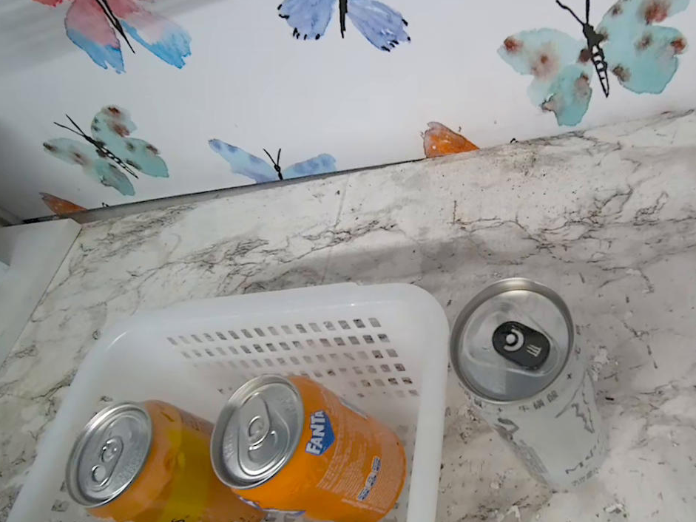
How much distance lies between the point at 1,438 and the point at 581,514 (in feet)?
1.790

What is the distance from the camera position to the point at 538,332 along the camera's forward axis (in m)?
0.188

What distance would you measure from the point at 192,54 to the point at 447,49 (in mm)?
237

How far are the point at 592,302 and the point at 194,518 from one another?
0.950 ft

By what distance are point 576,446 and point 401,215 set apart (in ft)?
0.924

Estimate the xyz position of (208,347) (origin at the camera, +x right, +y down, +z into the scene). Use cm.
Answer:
(-9.0, 5.7, 37.1)

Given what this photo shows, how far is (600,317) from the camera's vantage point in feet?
1.054

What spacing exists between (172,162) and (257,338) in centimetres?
35.3

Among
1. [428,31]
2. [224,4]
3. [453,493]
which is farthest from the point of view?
[224,4]

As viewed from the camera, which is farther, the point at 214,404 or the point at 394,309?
the point at 214,404

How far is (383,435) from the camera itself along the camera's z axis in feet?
1.010

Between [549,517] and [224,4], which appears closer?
[549,517]

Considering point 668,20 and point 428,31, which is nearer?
point 668,20

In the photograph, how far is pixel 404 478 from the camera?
316mm

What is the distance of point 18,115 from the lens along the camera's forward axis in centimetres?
65.1

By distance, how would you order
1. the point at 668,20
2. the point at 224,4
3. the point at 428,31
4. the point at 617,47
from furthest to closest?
the point at 224,4 > the point at 428,31 > the point at 617,47 > the point at 668,20

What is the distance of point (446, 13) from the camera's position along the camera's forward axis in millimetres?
403

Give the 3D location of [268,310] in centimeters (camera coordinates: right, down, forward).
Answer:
(-4.5, 3.0, 33.0)

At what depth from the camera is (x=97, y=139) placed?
25.35 inches

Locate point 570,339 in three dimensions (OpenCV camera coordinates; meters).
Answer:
(0.087, 0.028, 0.179)

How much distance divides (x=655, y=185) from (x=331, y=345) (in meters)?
0.273

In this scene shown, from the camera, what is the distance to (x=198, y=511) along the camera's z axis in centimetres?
31.6

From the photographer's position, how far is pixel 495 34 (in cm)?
39.9
